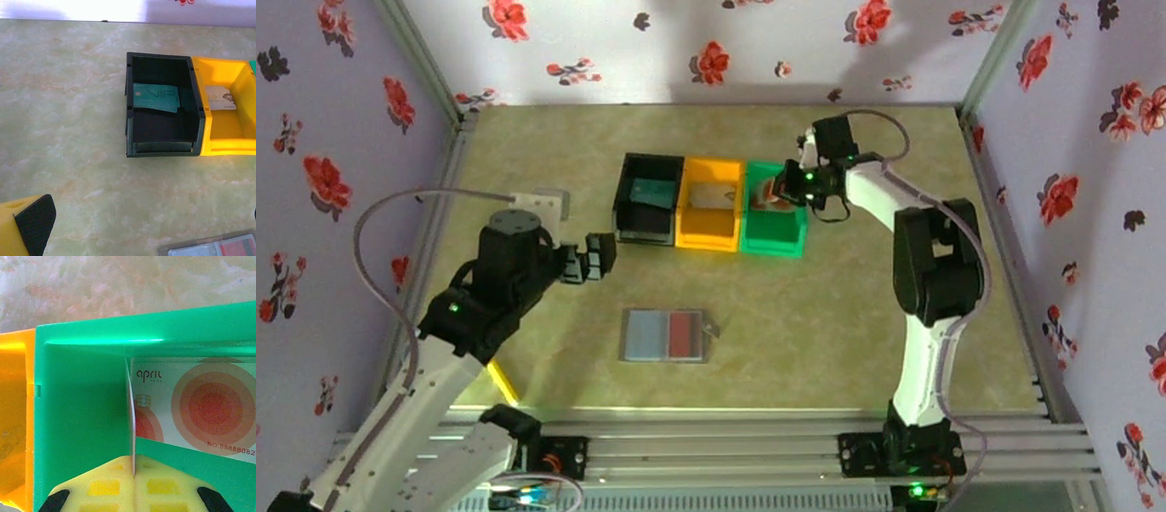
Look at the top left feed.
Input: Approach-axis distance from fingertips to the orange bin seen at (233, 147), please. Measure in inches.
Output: 8.8 inches
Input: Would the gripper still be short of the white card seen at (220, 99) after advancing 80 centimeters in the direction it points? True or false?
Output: false
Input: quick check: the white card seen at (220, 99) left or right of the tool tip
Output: right
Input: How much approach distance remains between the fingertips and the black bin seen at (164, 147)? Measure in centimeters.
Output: 20.5 centimeters
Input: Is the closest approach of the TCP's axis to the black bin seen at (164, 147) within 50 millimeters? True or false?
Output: false
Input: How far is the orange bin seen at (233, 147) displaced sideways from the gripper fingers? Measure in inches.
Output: right 5.1 inches
